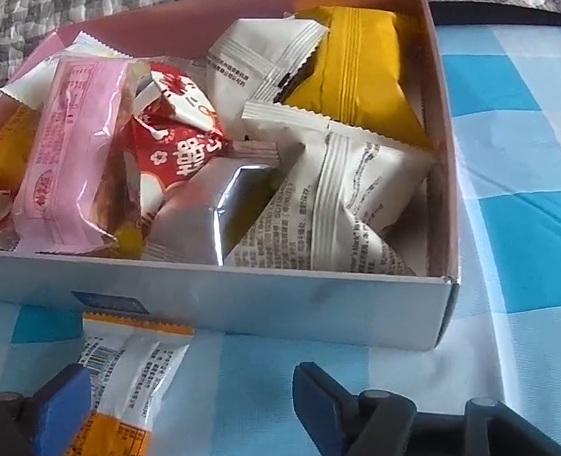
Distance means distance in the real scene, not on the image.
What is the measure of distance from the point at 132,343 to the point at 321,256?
83mm

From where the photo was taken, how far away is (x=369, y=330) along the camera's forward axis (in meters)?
0.17

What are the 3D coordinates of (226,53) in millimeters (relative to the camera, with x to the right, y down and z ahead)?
(-23, -82, 220)

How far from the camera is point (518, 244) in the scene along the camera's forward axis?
194 mm

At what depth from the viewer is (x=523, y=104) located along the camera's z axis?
24.6 centimetres

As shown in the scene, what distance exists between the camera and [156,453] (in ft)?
0.54

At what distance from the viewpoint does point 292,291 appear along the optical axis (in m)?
0.16

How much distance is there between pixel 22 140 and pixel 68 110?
0.208 feet

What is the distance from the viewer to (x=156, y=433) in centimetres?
16.9

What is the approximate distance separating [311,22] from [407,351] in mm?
154

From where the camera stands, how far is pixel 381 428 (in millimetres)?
81

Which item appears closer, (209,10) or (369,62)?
(369,62)

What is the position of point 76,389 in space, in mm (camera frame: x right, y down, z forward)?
(-47, 38, 104)

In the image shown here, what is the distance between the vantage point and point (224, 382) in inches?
7.02

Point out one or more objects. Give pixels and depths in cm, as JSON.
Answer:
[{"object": "pink-lined box", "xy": [261, 302], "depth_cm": 16.5}, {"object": "orange-and-white snack packet", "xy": [123, 404], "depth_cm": 16.4}]

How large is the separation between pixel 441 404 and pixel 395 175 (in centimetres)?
8.5

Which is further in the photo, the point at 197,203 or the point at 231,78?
the point at 231,78

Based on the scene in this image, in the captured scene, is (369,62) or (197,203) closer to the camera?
(197,203)
